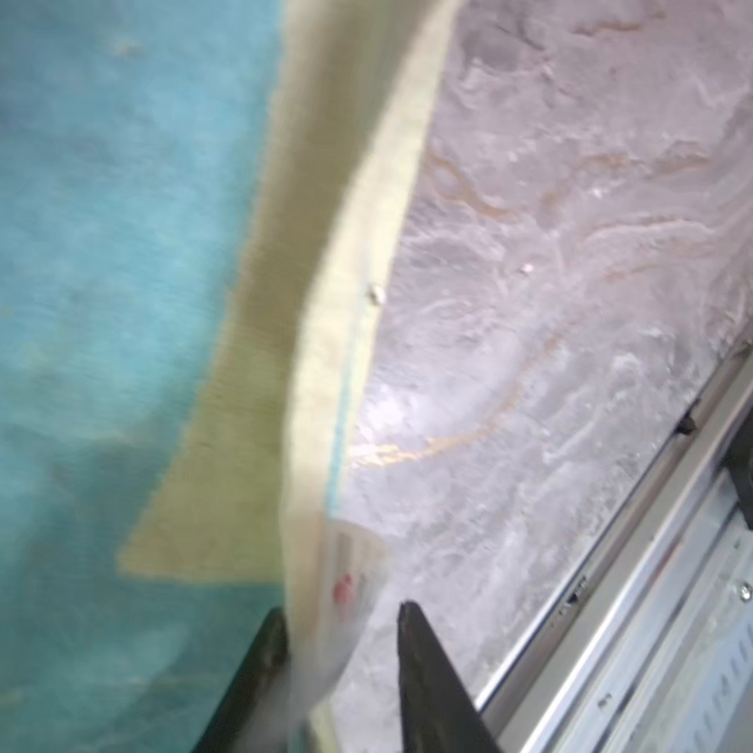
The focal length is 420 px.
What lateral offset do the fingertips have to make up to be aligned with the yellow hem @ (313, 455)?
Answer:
Close to 7 mm to the left.
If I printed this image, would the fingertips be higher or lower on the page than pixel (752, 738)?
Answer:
In the image, the fingertips appear higher than pixel (752, 738).
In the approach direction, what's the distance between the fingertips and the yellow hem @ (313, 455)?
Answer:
About 34 mm along the axis.
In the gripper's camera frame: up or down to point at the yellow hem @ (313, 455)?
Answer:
Needs to go up.
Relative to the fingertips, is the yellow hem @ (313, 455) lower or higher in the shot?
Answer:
In the shot, the yellow hem @ (313, 455) appears higher than the fingertips.
